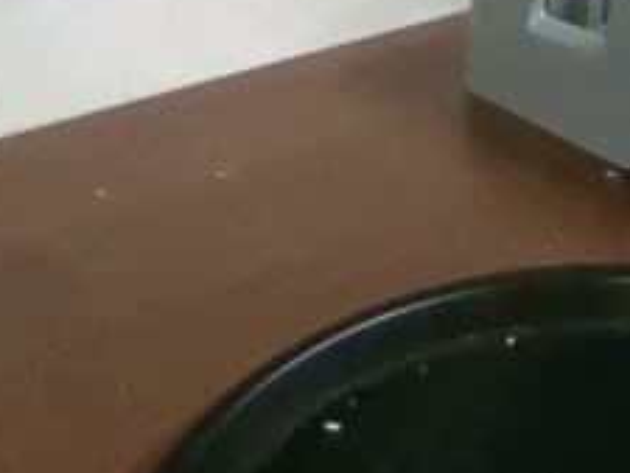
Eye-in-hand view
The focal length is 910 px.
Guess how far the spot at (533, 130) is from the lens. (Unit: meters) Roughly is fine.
0.57 meters
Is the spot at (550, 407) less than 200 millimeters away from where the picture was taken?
No
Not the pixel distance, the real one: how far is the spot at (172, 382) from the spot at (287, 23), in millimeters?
381 millimeters
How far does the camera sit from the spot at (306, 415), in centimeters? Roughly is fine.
36 centimeters
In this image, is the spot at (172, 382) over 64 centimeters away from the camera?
No
